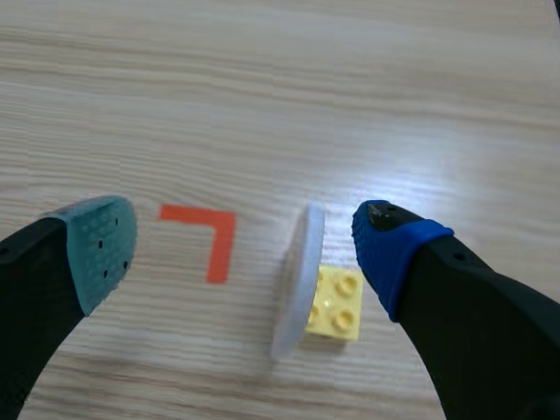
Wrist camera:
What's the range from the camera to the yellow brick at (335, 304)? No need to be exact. about 176mm
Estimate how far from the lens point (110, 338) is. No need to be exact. about 181mm
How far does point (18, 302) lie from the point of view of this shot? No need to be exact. about 82mm
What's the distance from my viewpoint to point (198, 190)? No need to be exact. about 213mm
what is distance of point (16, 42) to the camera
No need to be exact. about 245mm
